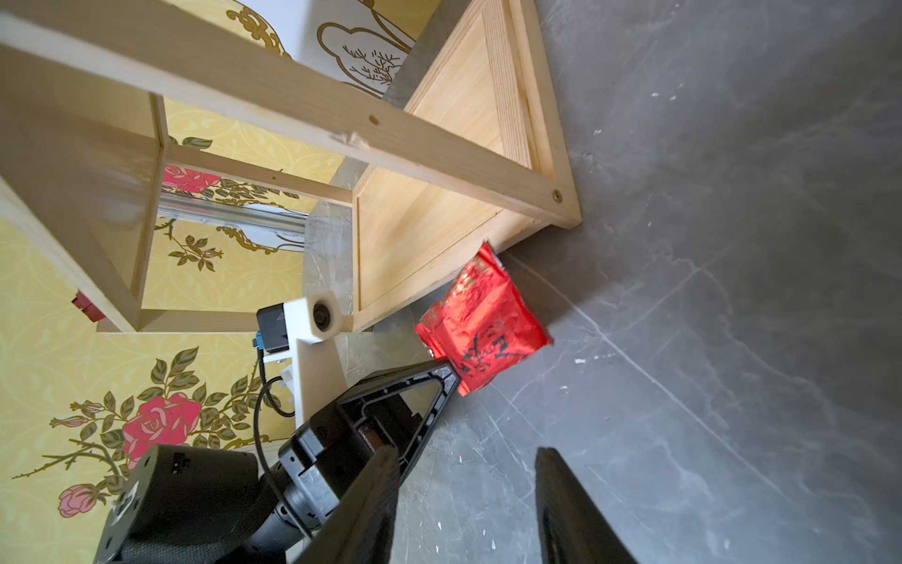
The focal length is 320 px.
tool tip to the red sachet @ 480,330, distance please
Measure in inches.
About 3.2 in from the red sachet @ 480,330.

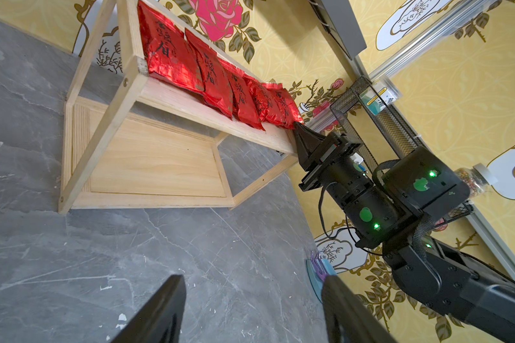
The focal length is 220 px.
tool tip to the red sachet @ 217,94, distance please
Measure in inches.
About 7.2 in from the red sachet @ 217,94.

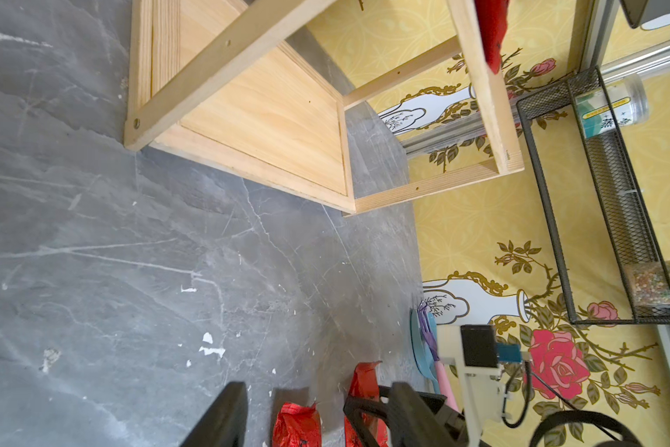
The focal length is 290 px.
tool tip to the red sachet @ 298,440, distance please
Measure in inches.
About 8.0 in from the red sachet @ 298,440.

